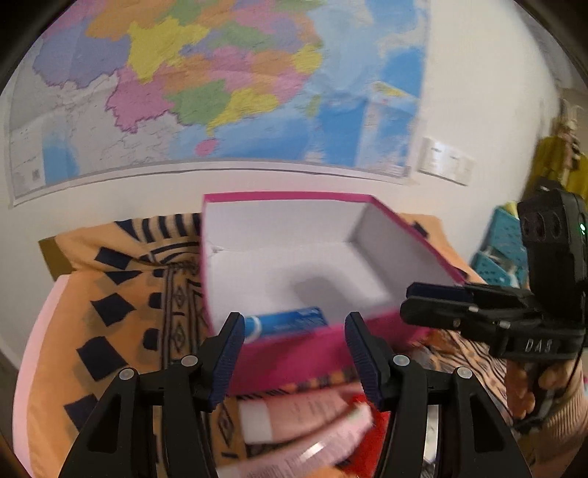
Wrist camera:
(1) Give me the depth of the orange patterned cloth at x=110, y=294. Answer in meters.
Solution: 0.255
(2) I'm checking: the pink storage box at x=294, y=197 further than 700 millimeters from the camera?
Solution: no
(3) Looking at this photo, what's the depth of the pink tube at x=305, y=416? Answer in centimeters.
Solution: 16.4
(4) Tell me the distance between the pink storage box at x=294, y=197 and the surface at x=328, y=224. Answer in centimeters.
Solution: 9.1
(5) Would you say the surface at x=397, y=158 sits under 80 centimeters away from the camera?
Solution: yes
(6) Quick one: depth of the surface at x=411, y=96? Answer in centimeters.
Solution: 33.2
